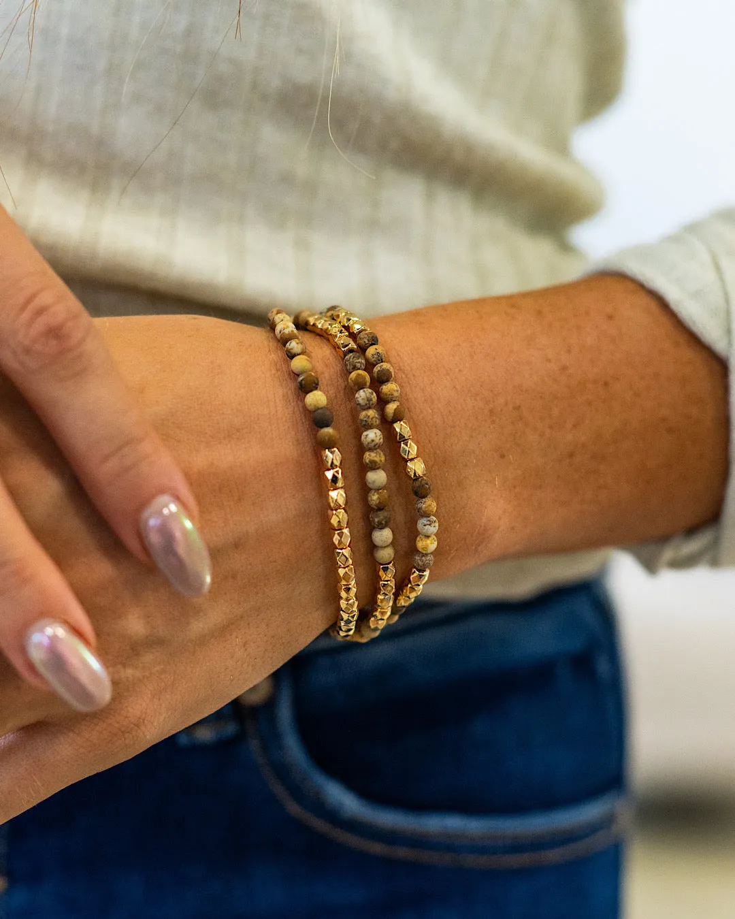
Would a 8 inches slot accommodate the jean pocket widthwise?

Yes

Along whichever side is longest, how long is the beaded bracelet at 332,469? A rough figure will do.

~2 inches

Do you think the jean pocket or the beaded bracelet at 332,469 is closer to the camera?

The beaded bracelet

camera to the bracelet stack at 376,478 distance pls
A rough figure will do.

~8 inches

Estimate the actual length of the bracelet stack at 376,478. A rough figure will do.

~2 inches

